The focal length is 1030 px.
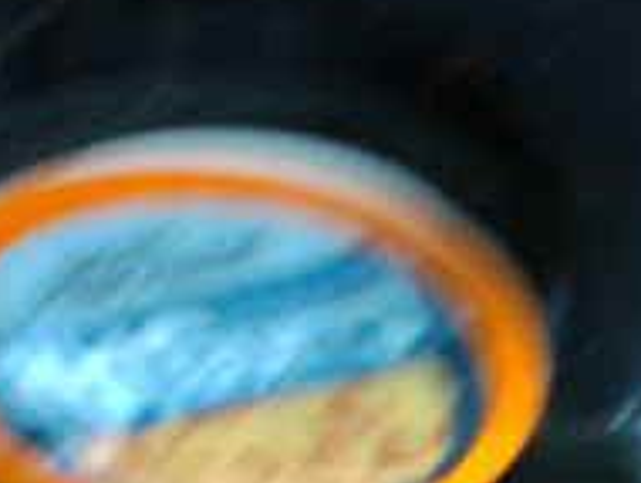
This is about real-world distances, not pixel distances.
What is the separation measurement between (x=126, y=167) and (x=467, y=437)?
0.04 m

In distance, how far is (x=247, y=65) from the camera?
0.237 feet

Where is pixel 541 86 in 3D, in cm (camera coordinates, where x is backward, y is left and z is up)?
(-7.9, -1.7, 1.2)

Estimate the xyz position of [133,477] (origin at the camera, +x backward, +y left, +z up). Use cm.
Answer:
(-9.7, 1.8, -2.2)

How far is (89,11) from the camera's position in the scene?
74 millimetres

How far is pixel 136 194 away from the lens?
0.07 metres

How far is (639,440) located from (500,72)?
0.180ft

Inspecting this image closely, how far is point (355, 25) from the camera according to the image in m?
0.07

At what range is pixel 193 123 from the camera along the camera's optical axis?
7.2 cm

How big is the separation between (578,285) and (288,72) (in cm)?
3.9

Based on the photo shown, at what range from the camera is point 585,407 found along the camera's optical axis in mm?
112

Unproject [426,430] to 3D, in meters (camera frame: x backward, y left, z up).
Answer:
(-0.092, -0.010, -0.017)

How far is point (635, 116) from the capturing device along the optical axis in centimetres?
8.1

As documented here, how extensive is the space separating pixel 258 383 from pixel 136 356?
1.0cm

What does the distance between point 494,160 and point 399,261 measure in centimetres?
1.1

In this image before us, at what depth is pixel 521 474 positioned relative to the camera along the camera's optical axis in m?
0.11

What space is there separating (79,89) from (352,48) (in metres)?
0.02

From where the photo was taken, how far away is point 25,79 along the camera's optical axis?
0.07m
